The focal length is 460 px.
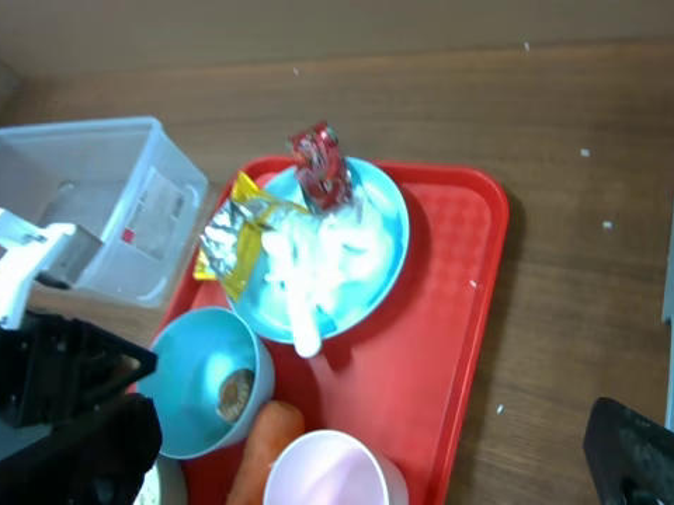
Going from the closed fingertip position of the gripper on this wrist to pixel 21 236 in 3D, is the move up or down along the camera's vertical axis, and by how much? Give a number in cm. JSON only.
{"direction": "up", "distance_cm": 4.6}

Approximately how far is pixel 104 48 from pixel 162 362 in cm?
53.4

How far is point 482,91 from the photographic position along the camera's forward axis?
0.440 meters

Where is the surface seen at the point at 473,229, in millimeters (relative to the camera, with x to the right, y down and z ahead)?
(116, -19, 377)

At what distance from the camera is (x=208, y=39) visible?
1.971 ft

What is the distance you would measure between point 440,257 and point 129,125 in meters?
0.343

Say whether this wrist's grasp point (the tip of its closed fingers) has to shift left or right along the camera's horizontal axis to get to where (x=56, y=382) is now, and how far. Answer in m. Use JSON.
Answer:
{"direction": "left", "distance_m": 0.176}

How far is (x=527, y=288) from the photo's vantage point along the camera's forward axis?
34.1 cm

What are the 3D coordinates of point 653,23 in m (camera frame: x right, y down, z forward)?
(0.279, -0.203, 0.379)

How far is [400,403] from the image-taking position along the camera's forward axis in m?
0.341

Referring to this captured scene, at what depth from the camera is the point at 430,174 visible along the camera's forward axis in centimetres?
40.6

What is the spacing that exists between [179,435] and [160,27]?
1.680 ft

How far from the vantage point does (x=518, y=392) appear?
0.313m

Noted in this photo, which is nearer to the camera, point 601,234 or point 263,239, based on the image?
point 601,234

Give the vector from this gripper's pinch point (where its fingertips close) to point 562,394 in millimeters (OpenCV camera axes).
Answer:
(148, 63, 207)

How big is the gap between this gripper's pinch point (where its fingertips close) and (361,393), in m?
0.273

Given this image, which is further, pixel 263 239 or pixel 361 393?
pixel 263 239

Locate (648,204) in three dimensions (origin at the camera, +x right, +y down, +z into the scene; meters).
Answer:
(0.238, -0.037, 0.330)

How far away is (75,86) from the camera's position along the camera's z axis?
2.574 ft

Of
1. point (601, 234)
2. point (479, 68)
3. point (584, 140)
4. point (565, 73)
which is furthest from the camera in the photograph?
point (479, 68)

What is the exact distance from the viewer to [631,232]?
327mm

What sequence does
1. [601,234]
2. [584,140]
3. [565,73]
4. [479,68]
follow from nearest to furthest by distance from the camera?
[601,234]
[584,140]
[565,73]
[479,68]

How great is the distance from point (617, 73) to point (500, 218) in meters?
0.178

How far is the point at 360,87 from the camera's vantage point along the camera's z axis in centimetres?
51.0

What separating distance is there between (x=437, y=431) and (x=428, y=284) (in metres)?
0.114

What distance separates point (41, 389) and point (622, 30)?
1.746 feet

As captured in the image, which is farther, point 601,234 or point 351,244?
point 351,244
